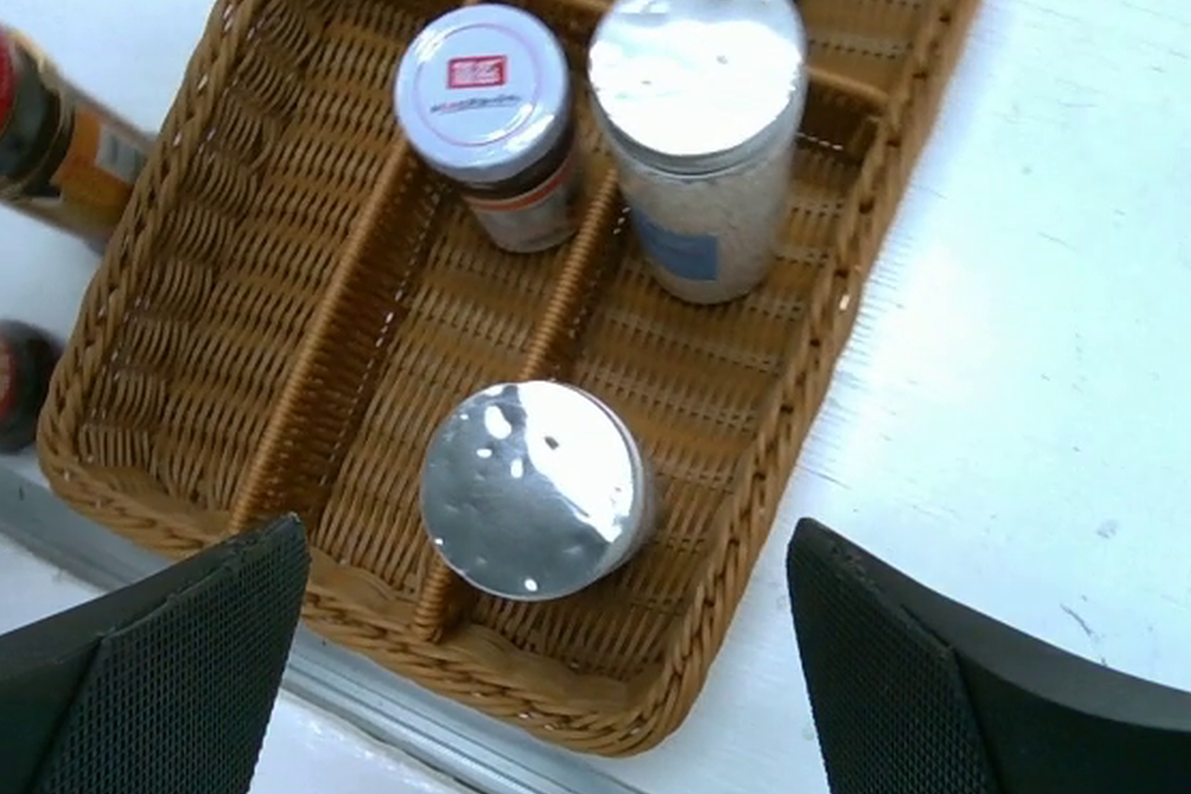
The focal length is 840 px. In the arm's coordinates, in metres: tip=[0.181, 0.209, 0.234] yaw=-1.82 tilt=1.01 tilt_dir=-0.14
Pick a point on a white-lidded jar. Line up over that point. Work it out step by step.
White-lidded jar: pixel (700, 48)
Where the gripper would land: (598, 539)
Error right in the image ~ 0.027 m
Error up in the image ~ 0.131 m
Image right, in the arm's axes = (cos(yaw), sin(yaw)) = (cos(-1.82), sin(-1.82)) = (-0.247, -0.969)
Image up, in the arm's axes = (-sin(yaw), cos(yaw)) = (0.969, -0.247)
Move = error right * image right + error up * image up = 0.027 * (-0.247, -0.969) + 0.131 * (0.969, -0.247) = (0.120, -0.059) m
Goal = tip + move = (0.181, 0.209) + (0.120, -0.059) = (0.301, 0.150) m
Distance to move = sqrt(0.120**2 + (-0.059)**2) = 0.134 m
Lined up to begin with (within 0.02 m)? 0.134 >= 0.02, so no
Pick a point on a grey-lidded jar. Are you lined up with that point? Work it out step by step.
Grey-lidded jar: pixel (539, 486)
Where the gripper would land: (598, 539)
Error right in the image ~ -0.015 m
Error up in the image ~ 0.014 m
Image right, in the arm's axes = (cos(yaw), sin(yaw)) = (cos(-1.82), sin(-1.82)) = (-0.247, -0.969)
Image up, in the arm's axes = (-sin(yaw), cos(yaw)) = (0.969, -0.247)
Move = error right * image right + error up * image up = -0.015 * (-0.247, -0.969) + 0.014 * (0.969, -0.247) = (0.017, 0.011) m
Goal = tip + move = (0.181, 0.209) + (0.017, 0.011) = (0.198, 0.220) m
Distance to move = sqrt(0.017**2 + 0.011**2) = 0.02025 m
Lined up (within 0.02 m)? 0.02025 >= 0.02, so no
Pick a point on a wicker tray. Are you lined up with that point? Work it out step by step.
Wicker tray: pixel (296, 302)
Where the gripper would land: (598, 539)
Error right in the image ~ -0.169 m
Error up in the image ~ 0.111 m
Image right, in the arm's axes = (cos(yaw), sin(yaw)) = (cos(-1.82), sin(-1.82)) = (-0.247, -0.969)
Image up, in the arm's axes = (-sin(yaw), cos(yaw)) = (0.969, -0.247)
Move = error right * image right + error up * image up = -0.169 * (-0.247, -0.969) + 0.111 * (0.969, -0.247) = (0.149, 0.136) m
Goal = tip + move = (0.181, 0.209) + (0.149, 0.136) = (0.330, 0.345) m
Distance to move = sqrt(0.149**2 + 0.136**2) = 0.202 m
Lined up (within 0.02 m)? 0.202 >= 0.02, so no
